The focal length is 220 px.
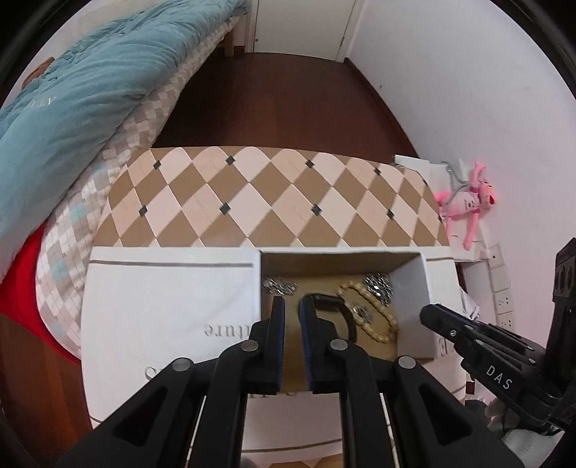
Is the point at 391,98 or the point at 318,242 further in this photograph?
the point at 391,98

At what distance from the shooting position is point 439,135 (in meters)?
0.780

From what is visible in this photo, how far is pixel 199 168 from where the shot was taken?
293 millimetres

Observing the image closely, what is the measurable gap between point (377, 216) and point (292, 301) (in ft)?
0.582

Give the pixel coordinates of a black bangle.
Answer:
(338, 310)

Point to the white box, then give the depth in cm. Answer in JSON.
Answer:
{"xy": [162, 306], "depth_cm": 21.6}

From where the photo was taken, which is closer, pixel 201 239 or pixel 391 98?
pixel 201 239

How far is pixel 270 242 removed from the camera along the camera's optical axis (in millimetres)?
267

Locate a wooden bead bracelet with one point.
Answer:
[374, 324]

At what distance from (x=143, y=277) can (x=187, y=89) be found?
1.418 metres

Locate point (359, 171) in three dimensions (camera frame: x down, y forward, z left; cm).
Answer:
(-11.9, 33.7, -11.4)

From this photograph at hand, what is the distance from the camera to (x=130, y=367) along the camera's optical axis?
17.8 centimetres

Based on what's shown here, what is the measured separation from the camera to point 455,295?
28.0 cm

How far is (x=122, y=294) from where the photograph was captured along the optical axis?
0.210 meters

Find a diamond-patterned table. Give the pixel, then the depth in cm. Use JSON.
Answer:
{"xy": [274, 194], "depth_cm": 29.3}

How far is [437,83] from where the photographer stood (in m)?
0.679

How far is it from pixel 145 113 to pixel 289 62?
1.657 metres

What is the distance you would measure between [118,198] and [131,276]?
130 mm

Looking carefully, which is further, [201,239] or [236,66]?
[236,66]

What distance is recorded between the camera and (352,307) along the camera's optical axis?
0.813 ft

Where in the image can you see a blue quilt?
(72, 90)

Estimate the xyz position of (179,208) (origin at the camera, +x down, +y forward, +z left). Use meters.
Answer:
(-0.047, 0.264, 0.146)
